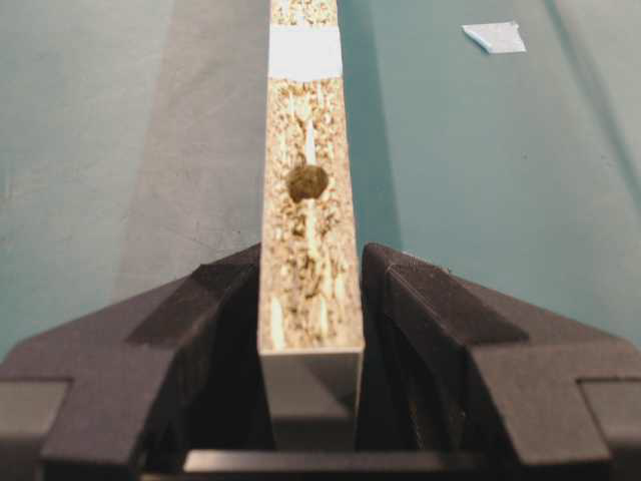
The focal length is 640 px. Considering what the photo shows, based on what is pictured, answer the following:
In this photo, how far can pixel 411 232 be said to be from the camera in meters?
0.196

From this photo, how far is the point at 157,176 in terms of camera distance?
8.38 inches

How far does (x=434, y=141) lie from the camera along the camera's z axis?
22.0cm

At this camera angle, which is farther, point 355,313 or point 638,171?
point 638,171

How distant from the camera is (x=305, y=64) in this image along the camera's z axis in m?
0.156

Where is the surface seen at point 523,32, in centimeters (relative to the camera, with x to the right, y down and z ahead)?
(8.6, -8.2, 25.6)

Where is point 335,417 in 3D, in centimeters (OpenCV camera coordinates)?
(0.6, 4.2, 14.8)

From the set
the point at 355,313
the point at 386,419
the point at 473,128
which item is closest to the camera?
the point at 355,313

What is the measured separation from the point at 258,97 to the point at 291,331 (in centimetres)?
13.7

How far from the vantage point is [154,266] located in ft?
0.625

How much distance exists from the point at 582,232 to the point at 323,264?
0.110 metres

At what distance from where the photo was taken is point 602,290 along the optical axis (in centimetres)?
18.2

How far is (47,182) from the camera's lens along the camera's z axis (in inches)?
8.37

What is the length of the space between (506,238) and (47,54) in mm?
191

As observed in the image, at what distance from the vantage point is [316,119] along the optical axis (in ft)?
0.466

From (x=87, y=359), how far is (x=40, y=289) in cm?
11.8

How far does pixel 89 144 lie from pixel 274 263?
0.376 feet

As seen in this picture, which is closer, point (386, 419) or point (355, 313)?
point (355, 313)

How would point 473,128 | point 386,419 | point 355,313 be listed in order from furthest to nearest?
point 473,128 → point 386,419 → point 355,313

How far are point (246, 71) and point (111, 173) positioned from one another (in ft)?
0.216

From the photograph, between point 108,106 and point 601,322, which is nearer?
point 601,322

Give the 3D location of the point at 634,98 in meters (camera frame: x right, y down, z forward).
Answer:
(0.118, -0.050, 0.231)

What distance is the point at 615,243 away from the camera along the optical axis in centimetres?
19.2
